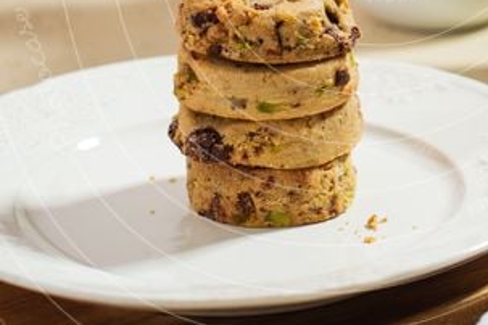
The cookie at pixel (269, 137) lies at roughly 712 millimeters from the camera.
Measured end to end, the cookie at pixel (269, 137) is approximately 59 millimeters.
